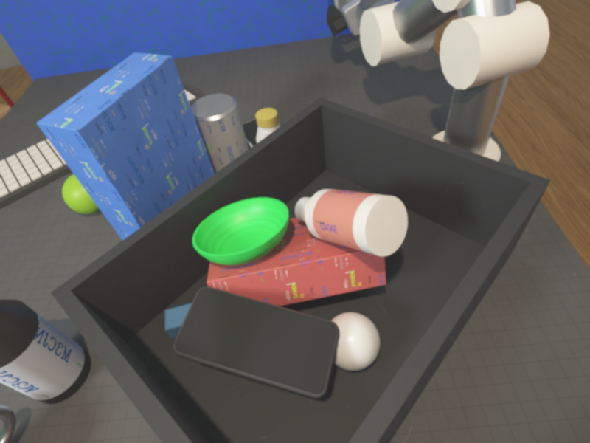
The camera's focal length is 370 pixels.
Estimate how far the bottle at [355, 219] lies from the box at [131, 140] in the physical scene. No need to be exact.
about 28 centimeters
Next, the distance between point [206, 303] and the can at [220, 128]. No need to be exact.
about 30 centimeters
How far is the ball at [355, 342] located from point [219, 14]? No need to be exact.
about 84 centimeters
How far from the camera would you say the can at [220, 128] is? No need to be exact.
about 56 centimeters
Now determine: the bottle at [355, 219] or the box at [131, 140], which is farther from the camera?
the box
is the ball at [355, 342] further away than 60 centimeters from cam
True or false?
false
Give me the direct distance from point [365, 439] to point [163, 11]. No need to be exact.
about 96 centimeters
